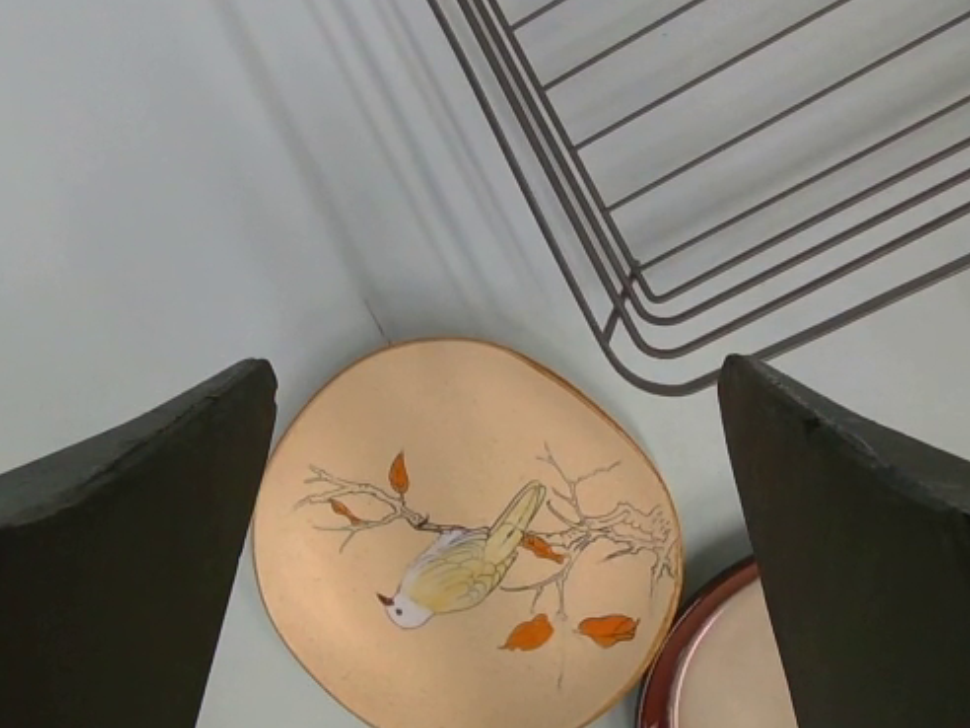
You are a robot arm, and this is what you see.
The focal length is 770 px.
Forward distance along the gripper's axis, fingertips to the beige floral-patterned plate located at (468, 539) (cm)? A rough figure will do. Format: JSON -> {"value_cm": 6}
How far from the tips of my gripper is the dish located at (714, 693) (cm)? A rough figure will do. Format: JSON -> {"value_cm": 30}
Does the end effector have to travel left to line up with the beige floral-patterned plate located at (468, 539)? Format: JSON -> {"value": true}
